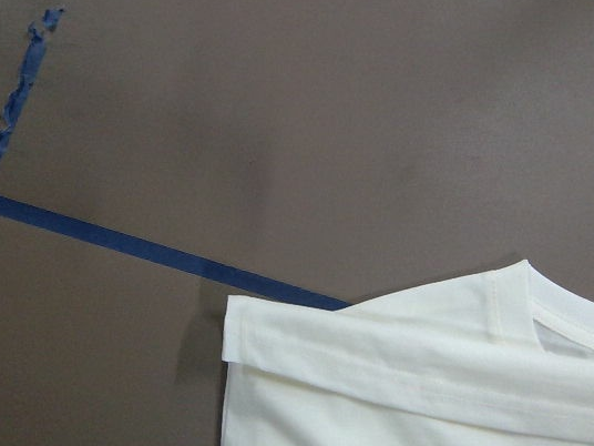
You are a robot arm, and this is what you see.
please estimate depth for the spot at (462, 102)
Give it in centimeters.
31.6 cm
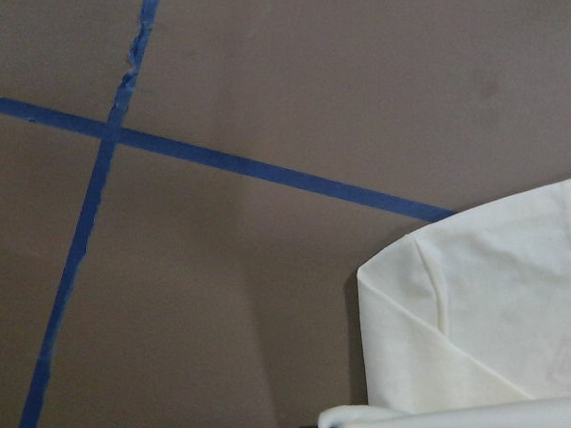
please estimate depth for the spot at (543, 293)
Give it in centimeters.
27.2 cm
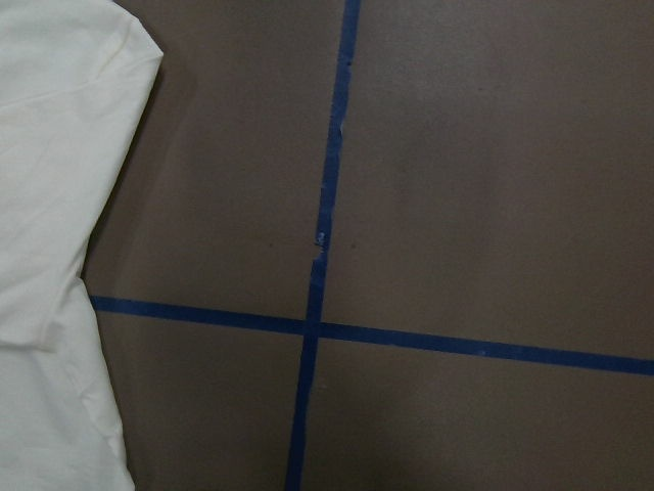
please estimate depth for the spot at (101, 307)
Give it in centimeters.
31.8 cm
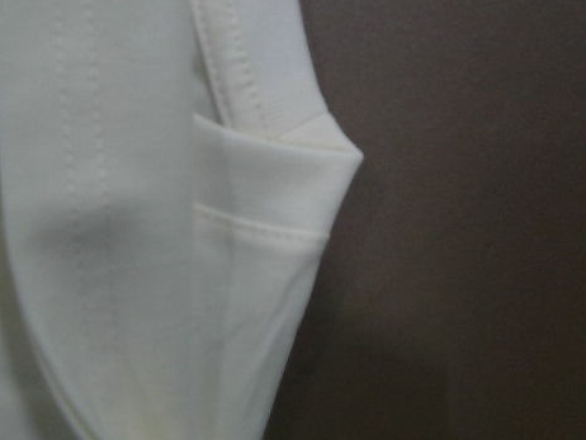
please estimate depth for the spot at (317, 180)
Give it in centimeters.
14.8 cm
